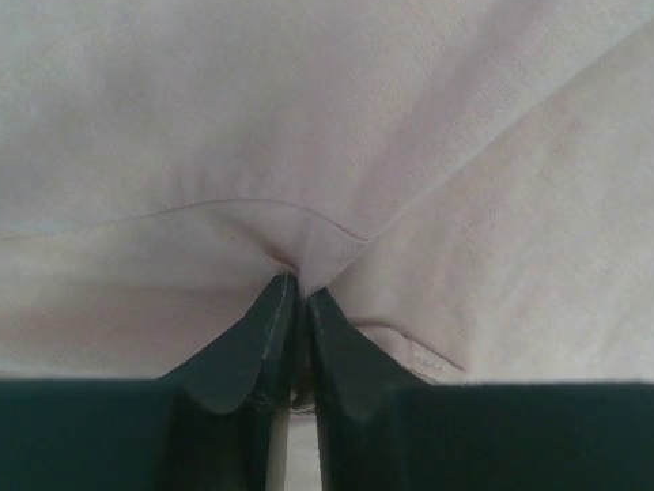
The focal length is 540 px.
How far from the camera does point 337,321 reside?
0.108 meters

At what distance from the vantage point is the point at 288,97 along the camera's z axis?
0.129m

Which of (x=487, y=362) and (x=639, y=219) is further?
(x=487, y=362)

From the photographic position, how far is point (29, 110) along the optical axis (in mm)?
129

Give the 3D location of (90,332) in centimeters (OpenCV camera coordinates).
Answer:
(-7.1, 2.6, 15.7)

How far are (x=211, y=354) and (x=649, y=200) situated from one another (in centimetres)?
11.7

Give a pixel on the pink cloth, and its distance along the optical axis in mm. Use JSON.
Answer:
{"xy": [328, 99], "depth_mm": 129}

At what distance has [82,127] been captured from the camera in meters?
0.132

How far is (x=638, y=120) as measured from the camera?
0.428ft

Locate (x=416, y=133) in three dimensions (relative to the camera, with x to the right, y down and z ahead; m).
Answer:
(0.022, -0.028, 0.132)

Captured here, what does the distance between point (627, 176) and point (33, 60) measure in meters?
0.150

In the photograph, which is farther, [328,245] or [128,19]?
[328,245]

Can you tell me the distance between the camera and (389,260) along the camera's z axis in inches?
5.84

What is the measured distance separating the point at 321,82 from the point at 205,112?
0.030m

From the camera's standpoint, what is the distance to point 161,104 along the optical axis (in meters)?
0.130

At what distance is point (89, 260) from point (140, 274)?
1.5 cm

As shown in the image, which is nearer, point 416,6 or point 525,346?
point 416,6

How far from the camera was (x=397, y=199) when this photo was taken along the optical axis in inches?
5.46
